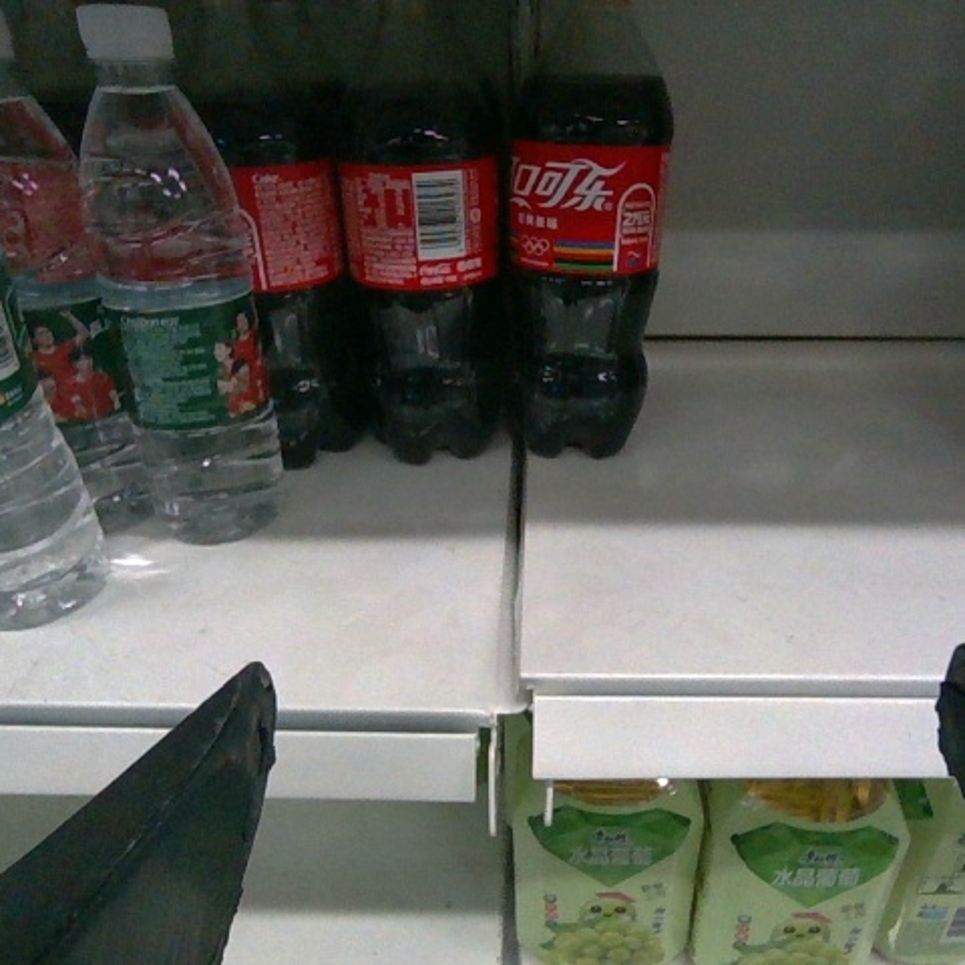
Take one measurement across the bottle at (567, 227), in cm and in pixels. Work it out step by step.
True size ≈ 7.1 cm
Edges: (511, 225), (659, 231)
Size in pixels = √((659 − 511)² + (231 − 225)²) = 148 px
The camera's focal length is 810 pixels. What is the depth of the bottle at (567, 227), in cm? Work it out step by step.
Distance from the camera = focal length × true size / size in pixels = 810 × 7.1 / 148 = 38.9 cm
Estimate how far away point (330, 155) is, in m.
0.38
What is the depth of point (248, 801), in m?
0.09
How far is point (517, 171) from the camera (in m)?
0.38
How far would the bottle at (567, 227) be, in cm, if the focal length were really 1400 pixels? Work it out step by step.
Distance from the camera = focal length × true size / size in pixels = 1400 × 7.1 / 148 = 67.2 cm
